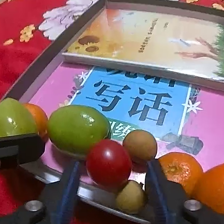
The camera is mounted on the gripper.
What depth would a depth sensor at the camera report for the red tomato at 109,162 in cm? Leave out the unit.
11.3
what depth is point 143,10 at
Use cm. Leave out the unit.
31.3
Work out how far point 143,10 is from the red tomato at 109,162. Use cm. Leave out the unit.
28.2
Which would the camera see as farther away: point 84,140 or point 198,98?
point 198,98
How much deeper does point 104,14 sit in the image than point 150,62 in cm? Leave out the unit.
9.6
